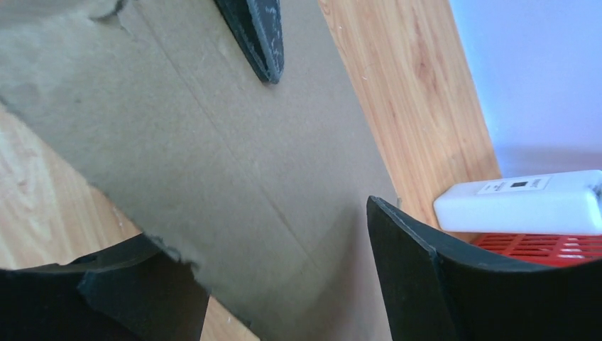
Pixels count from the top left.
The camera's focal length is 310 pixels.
Would the fingertips overshoot the level of the red basket at (x=552, y=250) were the gripper moved 5 cm forward along its axis? True or false?
Answer: False.
Left or right: which lateral move takes the gripper toward the red basket at (x=552, y=250)?
Answer: Right.
With respect to the image's vertical axis, is the cardboard box at (x=235, y=161) displaced down or up from the red basket at (x=552, y=250)?
Answer: Up.
Which lateral direction increases the gripper's distance from the white bottle?
Answer: Left.
Toward the cardboard box at (x=235, y=161): does the white bottle go closer to the camera or farther from the camera?
Answer: Closer.
